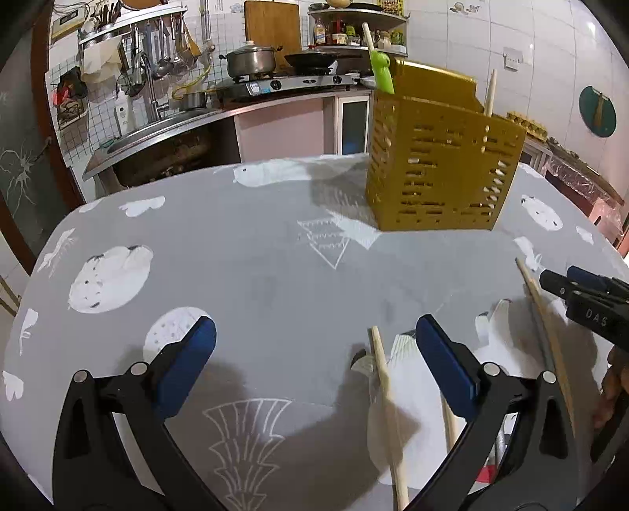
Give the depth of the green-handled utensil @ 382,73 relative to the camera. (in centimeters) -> 17.5 centimeters
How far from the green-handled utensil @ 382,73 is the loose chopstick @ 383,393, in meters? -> 0.256 meters
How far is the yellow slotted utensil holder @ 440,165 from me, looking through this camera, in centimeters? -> 18.3 centimeters
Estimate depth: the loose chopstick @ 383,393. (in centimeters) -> 12.2 centimeters
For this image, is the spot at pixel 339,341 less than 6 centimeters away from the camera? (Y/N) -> N
